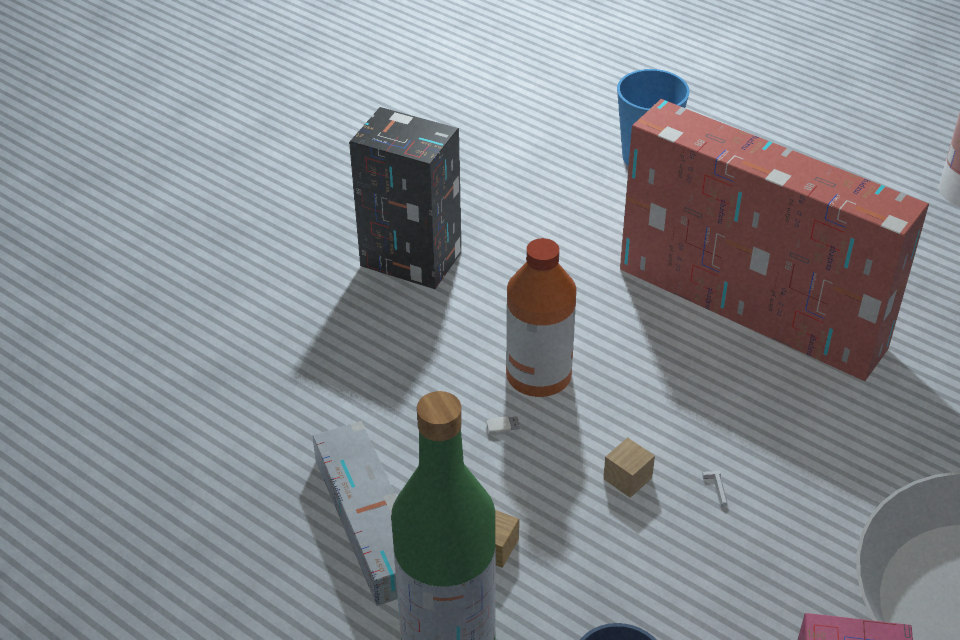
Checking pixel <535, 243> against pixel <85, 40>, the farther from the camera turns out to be pixel <85, 40>.
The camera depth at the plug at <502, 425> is 1.31 metres.
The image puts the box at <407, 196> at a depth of 1.38 metres.
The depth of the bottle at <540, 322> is 1.28 metres.
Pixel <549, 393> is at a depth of 1.35 metres.
